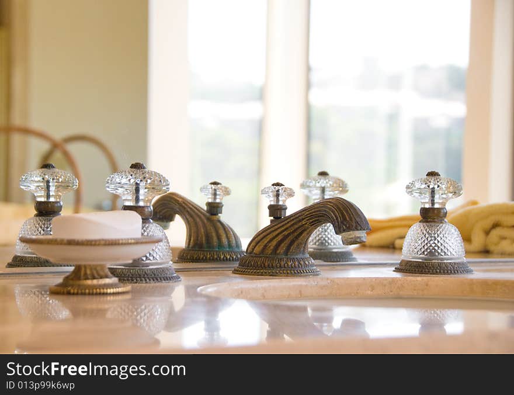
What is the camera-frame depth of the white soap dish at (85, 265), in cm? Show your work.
Edges: (20, 240), (160, 240)
Physical span across the view ≈ 10.3 cm
Span in pixels = 160 - 20 = 140 px
Focal length ≈ 1320 px
Depth = focal length × physical span / span in pixels = 1320 × 10.3 / 140 = 97.1 cm
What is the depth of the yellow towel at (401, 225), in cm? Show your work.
Edges: (369, 224), (479, 204)
Physical span across the view ≈ 12.4 cm
Span in pixels = √((479 - 369)² + (224 - 204)²) = 112 px
Depth = focal length × physical span / span in pixels = 1320 × 12.4 / 112 = 146.1 cm
